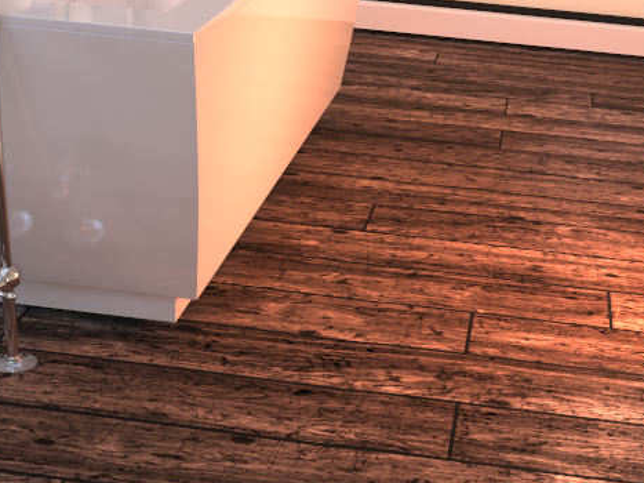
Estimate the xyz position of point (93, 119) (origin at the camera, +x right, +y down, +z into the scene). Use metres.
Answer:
(-0.39, -0.21, 2.15)

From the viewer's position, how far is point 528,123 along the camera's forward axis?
4099mm

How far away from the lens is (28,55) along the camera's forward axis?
210 centimetres

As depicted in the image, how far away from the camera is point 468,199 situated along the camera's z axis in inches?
132

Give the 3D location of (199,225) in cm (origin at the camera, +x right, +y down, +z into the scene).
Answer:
(-23, -3, 227)

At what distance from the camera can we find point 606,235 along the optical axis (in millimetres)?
3147

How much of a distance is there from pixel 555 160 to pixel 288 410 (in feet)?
5.86

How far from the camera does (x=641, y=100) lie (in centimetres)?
449

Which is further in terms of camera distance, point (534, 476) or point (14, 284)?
point (14, 284)

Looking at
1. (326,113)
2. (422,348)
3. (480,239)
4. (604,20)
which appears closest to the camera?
(422,348)

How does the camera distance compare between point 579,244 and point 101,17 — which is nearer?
point 101,17

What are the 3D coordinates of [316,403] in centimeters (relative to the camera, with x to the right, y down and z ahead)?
(-1, 30, 224)

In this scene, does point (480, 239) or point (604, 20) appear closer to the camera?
point (480, 239)

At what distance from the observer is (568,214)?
3.28m

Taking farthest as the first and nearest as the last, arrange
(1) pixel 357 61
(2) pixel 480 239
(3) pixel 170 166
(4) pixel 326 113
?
(1) pixel 357 61 → (4) pixel 326 113 → (2) pixel 480 239 → (3) pixel 170 166

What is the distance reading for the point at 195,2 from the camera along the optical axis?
226 centimetres

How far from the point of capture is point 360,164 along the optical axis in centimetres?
358

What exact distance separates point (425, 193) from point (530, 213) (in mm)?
296

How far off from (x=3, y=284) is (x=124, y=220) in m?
0.25

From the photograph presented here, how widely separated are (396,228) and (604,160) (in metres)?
0.96

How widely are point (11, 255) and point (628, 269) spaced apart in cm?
148

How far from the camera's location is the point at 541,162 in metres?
3.71

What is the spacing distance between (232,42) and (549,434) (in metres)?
0.92
